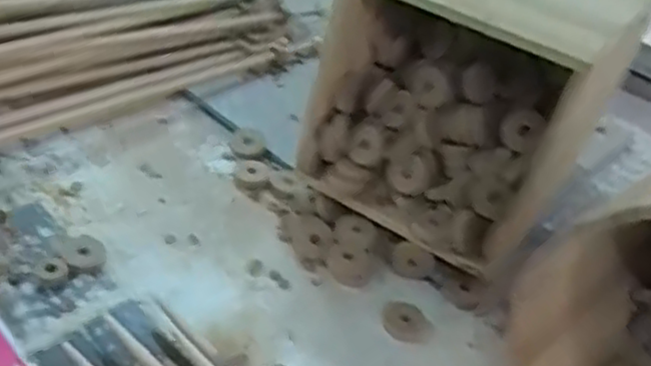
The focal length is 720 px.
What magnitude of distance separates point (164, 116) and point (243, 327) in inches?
11.38

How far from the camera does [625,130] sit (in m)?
0.897

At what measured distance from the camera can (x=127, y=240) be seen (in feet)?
1.977

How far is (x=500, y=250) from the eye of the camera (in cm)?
58.4

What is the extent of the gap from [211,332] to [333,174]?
0.174 metres

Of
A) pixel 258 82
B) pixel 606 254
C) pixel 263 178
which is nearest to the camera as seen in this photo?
pixel 606 254

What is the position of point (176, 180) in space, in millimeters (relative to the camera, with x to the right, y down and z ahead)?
(-141, -2, 672)

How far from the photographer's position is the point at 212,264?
23.83 inches

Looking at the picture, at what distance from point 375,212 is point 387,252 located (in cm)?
3.7

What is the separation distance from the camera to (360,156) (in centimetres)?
64.3

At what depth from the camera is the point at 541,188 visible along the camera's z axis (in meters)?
0.559

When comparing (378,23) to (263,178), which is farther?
(263,178)

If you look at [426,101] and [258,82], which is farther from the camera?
[258,82]

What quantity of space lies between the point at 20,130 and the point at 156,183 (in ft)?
0.457

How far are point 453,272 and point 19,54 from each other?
17.80 inches

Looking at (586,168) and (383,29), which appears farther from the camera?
(586,168)

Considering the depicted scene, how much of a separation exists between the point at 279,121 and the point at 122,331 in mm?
334

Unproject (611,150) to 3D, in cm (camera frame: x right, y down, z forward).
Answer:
(32.2, -3.7, 84.6)

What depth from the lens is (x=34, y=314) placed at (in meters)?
0.527

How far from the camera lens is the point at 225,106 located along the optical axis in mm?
776

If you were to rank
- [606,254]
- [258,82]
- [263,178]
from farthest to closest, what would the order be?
[258,82] > [263,178] > [606,254]

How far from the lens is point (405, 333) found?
22.70 inches

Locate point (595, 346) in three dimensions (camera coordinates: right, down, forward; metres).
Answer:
(0.203, 0.124, 0.565)
